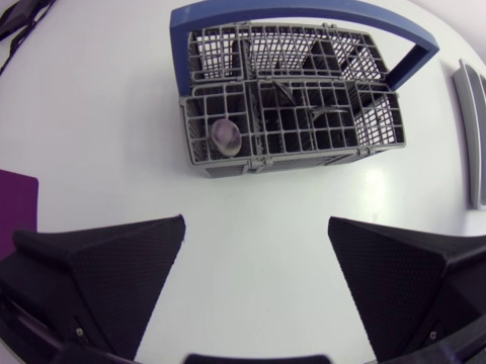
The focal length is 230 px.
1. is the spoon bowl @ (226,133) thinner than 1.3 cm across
No.
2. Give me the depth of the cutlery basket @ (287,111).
19.8 cm, roughly.
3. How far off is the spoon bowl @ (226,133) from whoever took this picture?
Roughly 16.3 cm.
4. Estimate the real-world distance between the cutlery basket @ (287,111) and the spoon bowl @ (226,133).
I get 6.5 cm.
